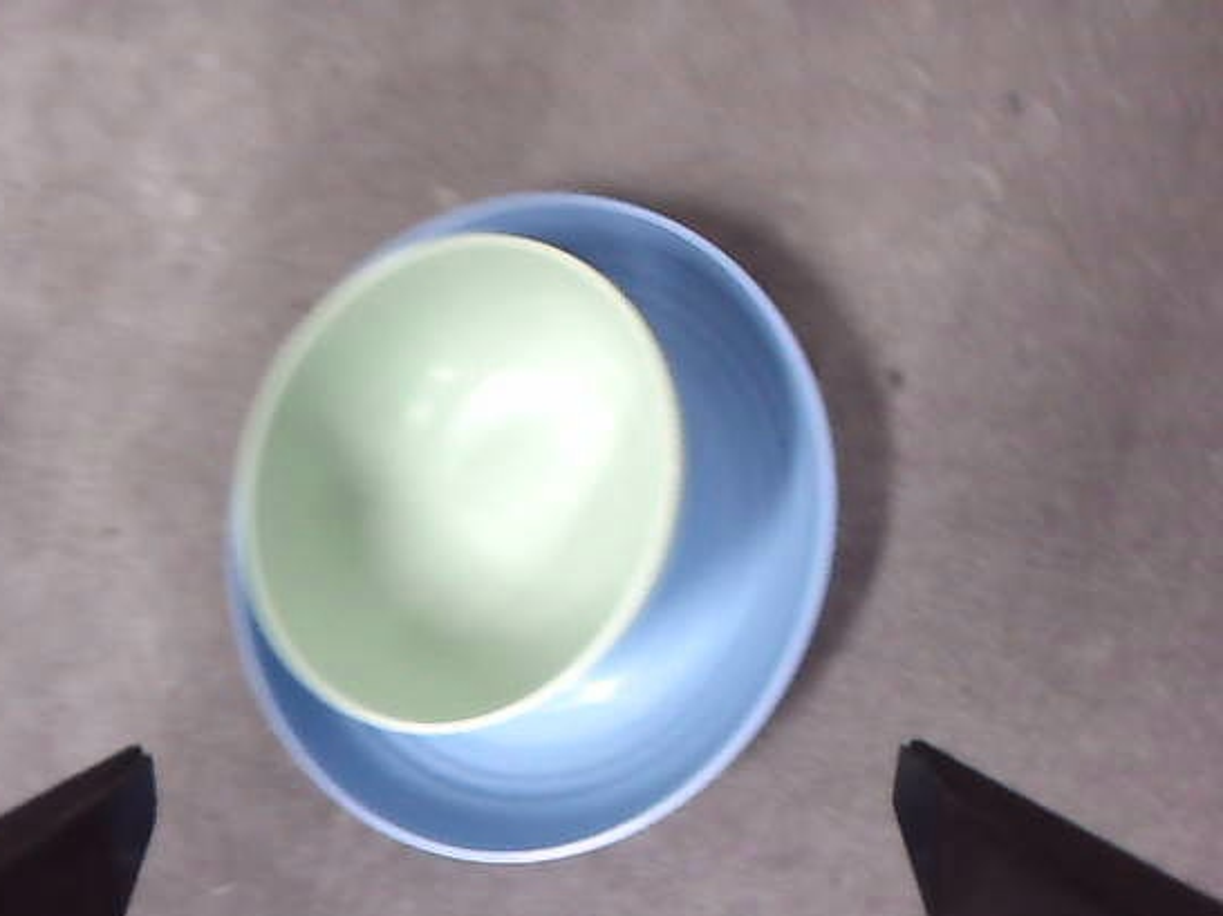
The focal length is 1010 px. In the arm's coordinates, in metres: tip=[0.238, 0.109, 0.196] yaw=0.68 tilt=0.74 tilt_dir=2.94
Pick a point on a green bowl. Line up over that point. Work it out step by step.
Green bowl: at (458, 480)
Where the gripper would land: (849, 751)
Gap right in the image ≈ -0.118 m
Gap up in the image ≈ 0.084 m
Image right, in the arm's axes = (cos(yaw), sin(yaw)) = (cos(0.68), sin(0.68)) = (0.778, 0.629)
Image up, in the arm's axes = (-sin(yaw), cos(yaw)) = (-0.629, 0.778)
Move = gap right × image right + gap up × image up = -0.118 × (0.778, 0.629) + 0.084 × (-0.629, 0.778) = (-0.145, -0.009) m
Target = tip + move = (0.238, 0.109) + (-0.145, -0.009) = (0.093, 0.100) m
Length of the move = √((-0.145)² + (-0.009)²) = 0.145 m
Lined up already (within 0.02 m)? 0.145 ≥ 0.02, so no
